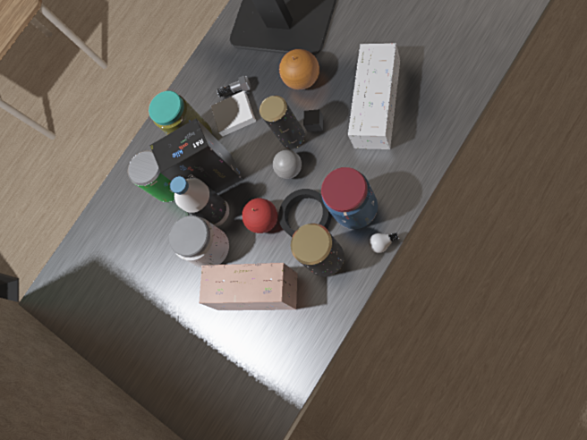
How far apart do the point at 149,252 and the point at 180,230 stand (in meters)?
0.15

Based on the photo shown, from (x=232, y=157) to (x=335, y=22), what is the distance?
36.7 cm

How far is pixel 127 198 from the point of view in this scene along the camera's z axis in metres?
1.30

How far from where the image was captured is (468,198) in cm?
202.7

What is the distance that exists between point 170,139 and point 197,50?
353 millimetres

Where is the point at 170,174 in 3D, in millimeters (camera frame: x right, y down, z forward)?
(-225, -83, 1111)

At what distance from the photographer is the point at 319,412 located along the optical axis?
1.97 metres

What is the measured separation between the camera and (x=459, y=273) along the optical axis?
1.96m

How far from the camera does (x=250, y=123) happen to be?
126.9 centimetres

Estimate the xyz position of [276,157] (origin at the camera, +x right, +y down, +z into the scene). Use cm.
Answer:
(-3.2, -12.1, 116.9)

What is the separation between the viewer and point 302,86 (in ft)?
4.00

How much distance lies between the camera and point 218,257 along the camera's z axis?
1.17 metres

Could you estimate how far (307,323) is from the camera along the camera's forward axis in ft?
3.64

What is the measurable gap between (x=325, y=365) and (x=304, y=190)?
0.33 m

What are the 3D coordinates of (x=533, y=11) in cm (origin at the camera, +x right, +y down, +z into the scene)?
(47.1, -41.0, 116.3)

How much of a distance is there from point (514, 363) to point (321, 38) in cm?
117.7

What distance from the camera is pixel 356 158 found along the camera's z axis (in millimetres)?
1178
